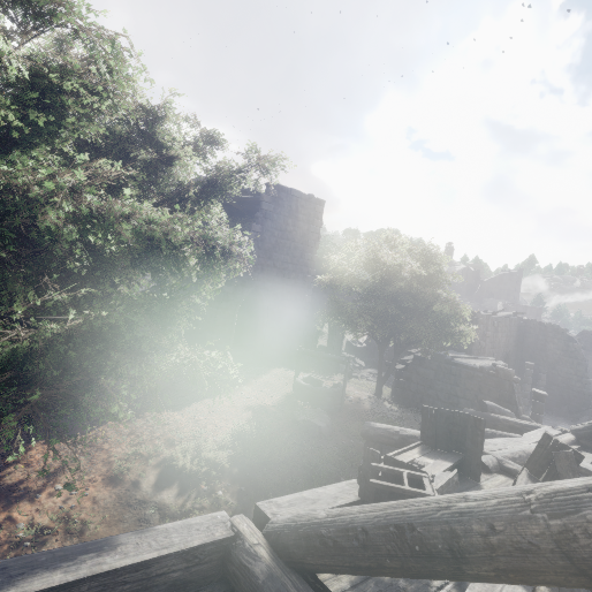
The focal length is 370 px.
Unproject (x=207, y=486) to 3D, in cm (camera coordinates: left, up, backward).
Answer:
(183, -403, -812)

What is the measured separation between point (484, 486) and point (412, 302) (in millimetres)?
10195

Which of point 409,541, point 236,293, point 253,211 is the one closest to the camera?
point 409,541

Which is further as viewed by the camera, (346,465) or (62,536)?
(346,465)

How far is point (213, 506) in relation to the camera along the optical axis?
7.73 metres

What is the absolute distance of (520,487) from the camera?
196cm

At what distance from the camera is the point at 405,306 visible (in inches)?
613

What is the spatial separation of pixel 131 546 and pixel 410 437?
230 inches

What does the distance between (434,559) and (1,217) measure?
15.0ft

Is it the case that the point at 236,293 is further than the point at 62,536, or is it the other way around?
the point at 236,293

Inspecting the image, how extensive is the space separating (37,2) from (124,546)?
465 centimetres

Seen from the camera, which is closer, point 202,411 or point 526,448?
point 526,448

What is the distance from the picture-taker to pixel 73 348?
12.4 ft

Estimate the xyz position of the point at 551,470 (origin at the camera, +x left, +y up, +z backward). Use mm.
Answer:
(-3648, -2481, -5140)

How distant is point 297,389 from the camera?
14411 millimetres

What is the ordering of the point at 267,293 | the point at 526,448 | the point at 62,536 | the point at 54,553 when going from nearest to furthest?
the point at 54,553 → the point at 62,536 → the point at 526,448 → the point at 267,293

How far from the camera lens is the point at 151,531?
3.37 m

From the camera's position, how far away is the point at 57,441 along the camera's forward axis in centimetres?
309

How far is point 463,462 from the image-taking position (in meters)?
5.83

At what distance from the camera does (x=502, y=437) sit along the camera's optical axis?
27.0ft

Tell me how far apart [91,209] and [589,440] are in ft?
37.2

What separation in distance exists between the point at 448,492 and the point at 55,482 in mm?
7111

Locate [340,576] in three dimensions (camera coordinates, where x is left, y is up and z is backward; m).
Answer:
(-0.40, -2.46, -3.33)
